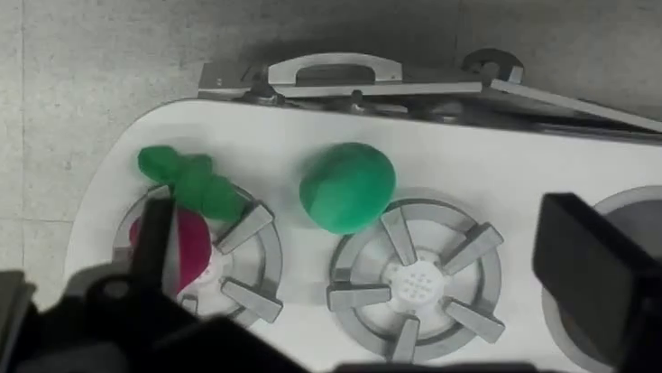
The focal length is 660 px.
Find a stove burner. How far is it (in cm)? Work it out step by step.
Position in the image: (416, 271)
Endpoints: (331, 280), (500, 279)
Size in pixels = sqrt((500 - 331)**2 + (280 - 279)**2) = 169 px
True size ~ 13.4 cm
Distance = focal length * true size / size in pixels = 660 * 13.4 / 169 = 52.3 cm
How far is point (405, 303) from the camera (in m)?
0.518
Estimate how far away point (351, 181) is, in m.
0.464
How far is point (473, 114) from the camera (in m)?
0.550
